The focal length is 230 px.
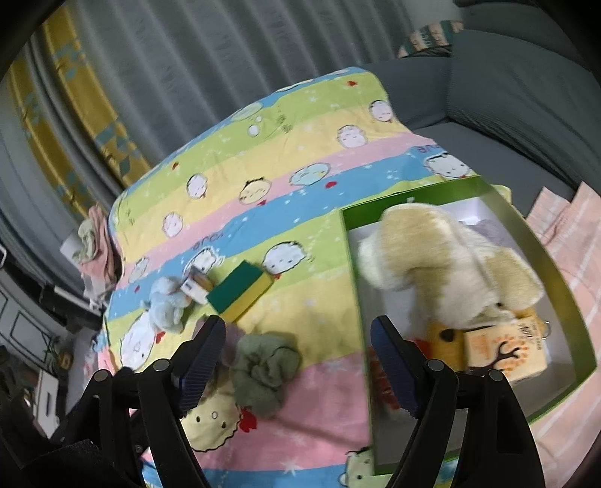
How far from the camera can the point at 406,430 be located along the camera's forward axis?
141 millimetres

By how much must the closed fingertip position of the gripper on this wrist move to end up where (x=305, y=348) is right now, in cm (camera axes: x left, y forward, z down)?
(-0.7, 12.2, 6.9)

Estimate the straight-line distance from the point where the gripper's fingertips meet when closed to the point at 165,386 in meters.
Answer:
0.083

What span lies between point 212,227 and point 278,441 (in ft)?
1.600

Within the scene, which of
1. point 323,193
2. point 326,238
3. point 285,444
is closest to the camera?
point 285,444

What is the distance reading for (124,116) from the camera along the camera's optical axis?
0.690m

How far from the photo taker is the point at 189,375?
0.233 feet

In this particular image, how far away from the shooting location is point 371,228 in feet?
0.952

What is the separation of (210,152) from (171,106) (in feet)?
1.644

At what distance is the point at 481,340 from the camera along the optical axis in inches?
5.26

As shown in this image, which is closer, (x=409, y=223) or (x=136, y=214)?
(x=409, y=223)

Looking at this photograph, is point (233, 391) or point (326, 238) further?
point (326, 238)

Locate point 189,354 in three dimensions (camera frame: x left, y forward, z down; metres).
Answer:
(0.044, 0.080, 0.039)

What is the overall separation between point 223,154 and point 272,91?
51.1cm

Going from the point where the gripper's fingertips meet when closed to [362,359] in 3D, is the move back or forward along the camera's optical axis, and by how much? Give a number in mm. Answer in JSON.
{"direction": "forward", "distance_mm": 87}

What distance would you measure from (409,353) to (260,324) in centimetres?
24.8

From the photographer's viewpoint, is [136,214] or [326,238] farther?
[136,214]

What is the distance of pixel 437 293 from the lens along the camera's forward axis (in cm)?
15.9

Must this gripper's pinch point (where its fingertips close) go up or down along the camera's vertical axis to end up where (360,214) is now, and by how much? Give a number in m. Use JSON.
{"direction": "up", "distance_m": 0.089}

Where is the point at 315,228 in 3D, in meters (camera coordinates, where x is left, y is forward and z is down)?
(-0.028, 0.387, -0.048)

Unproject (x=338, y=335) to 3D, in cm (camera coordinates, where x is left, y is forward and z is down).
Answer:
(-4.4, 24.6, 8.8)

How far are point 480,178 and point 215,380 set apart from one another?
1.442ft

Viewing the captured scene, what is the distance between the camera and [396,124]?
53.5 cm

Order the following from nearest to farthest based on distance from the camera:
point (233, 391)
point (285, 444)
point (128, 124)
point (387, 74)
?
point (285, 444)
point (233, 391)
point (387, 74)
point (128, 124)

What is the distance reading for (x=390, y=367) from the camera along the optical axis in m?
0.085

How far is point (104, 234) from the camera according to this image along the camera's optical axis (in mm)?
615

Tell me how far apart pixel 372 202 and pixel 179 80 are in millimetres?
1001
